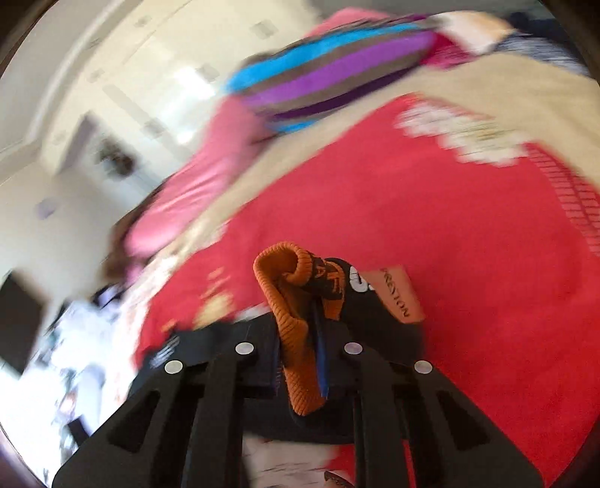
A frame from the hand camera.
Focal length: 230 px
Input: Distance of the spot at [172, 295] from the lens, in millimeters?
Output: That's 494 millimeters.
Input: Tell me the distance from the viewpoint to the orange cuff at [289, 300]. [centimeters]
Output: Roughly 9.8 centimeters from the viewpoint.
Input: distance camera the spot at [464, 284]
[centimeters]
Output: Roughly 14.8 centimeters.
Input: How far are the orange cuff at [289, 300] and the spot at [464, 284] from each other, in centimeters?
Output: Best guess: 14.7 centimeters.
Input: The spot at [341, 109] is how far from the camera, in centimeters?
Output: Around 53.3 centimeters.
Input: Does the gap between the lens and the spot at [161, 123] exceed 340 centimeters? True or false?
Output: False
